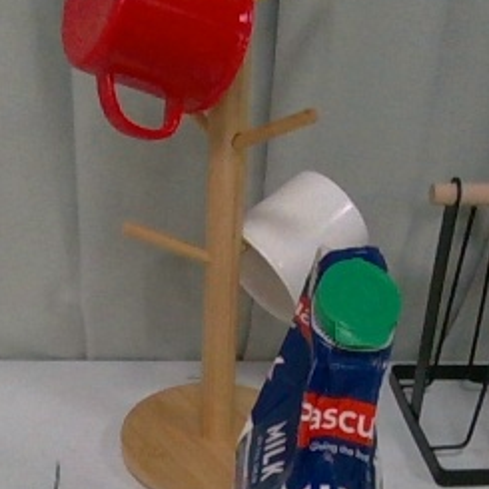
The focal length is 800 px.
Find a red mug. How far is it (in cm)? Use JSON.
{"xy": [158, 14], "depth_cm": 35.7}
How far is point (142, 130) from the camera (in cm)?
38.6
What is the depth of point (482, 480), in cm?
51.9
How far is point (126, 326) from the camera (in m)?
0.614
